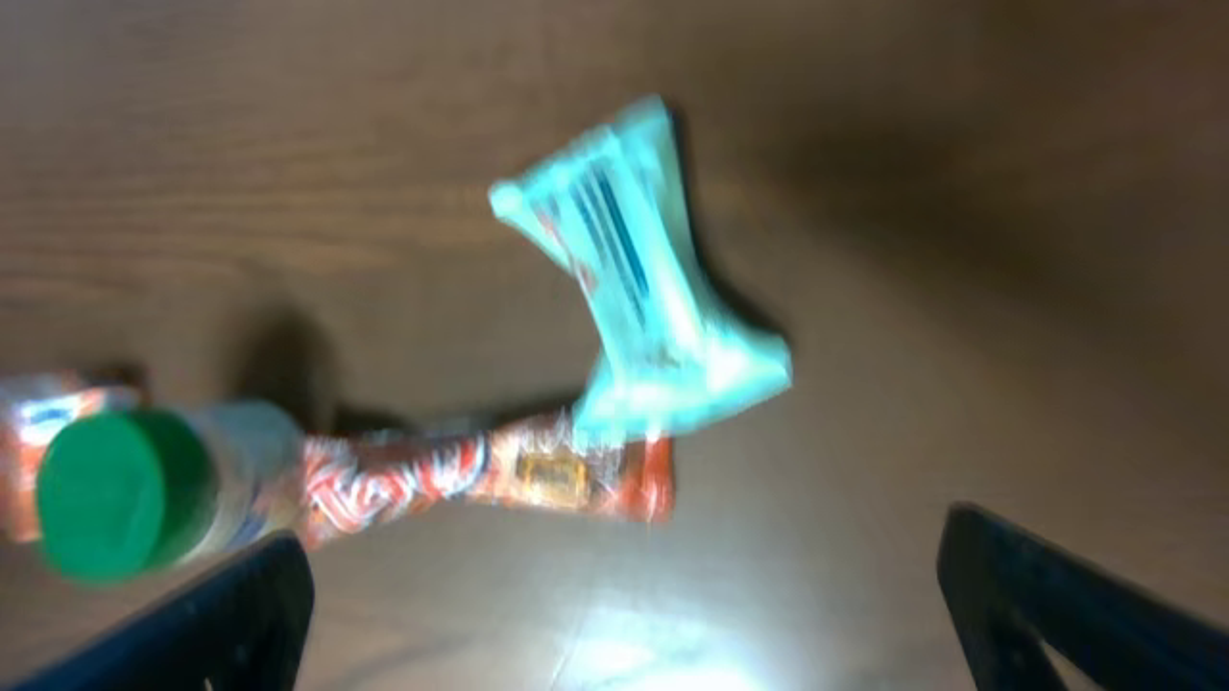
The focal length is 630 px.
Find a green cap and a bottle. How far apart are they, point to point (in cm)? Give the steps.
Green cap: at (125, 473), depth: about 23.6 cm
Bottle: at (168, 486), depth: about 23.5 cm
Gap across the image: about 1.7 cm
Depth gap = 23.6 - 23.5 = 0.1 cm
Distance = sqrt(gap across the image^2 + depth gap^2) = sqrt(1.7^2 + 0.1^2) = 1.7 cm
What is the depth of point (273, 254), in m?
0.323
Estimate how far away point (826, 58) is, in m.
0.260
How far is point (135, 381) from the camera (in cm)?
33.9
